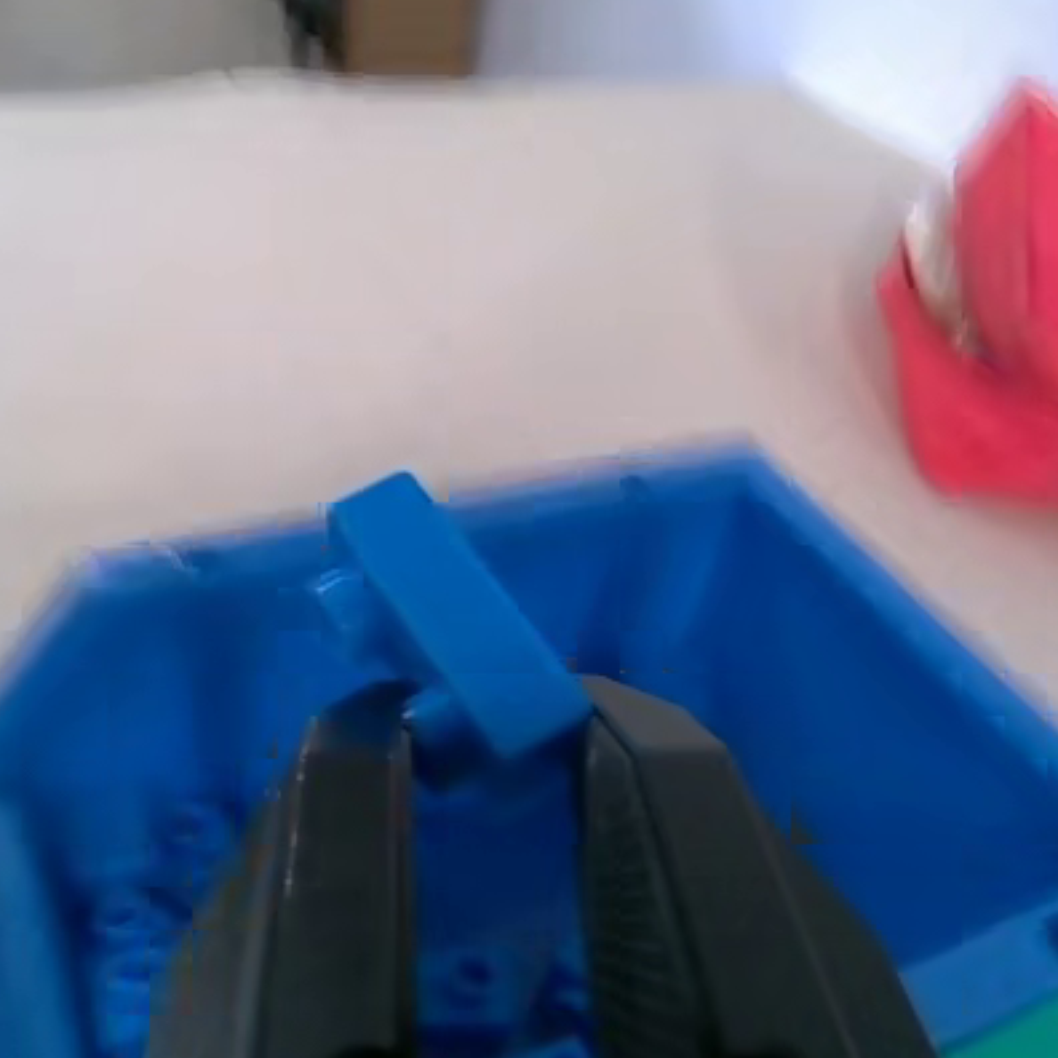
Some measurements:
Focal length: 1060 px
| depth of the blue block @ (410,597) (inches) | 3.9 |
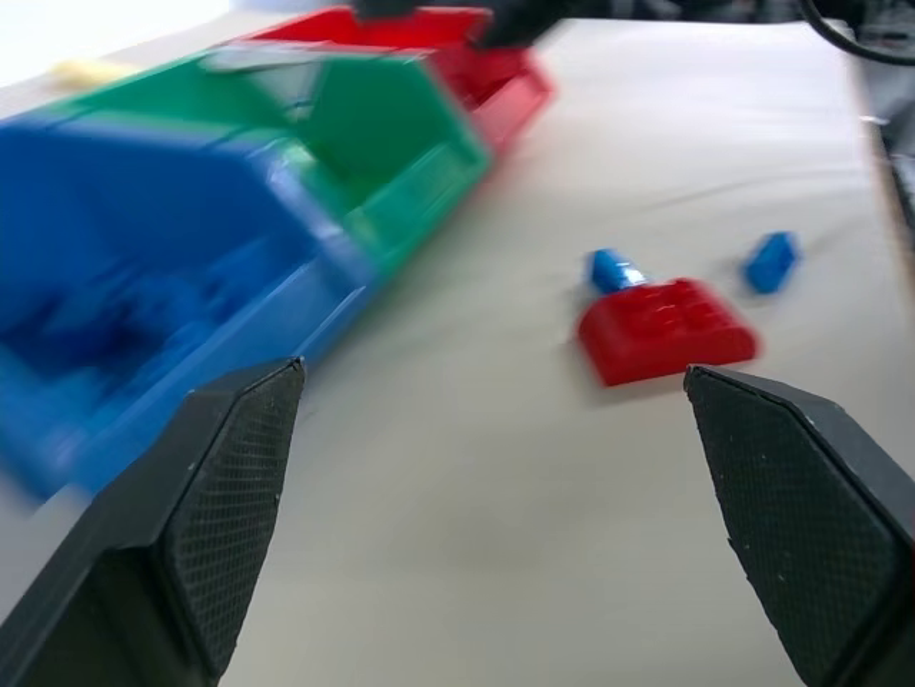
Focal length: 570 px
| depth of the red block @ (644,332) (inches) | 8.3 |
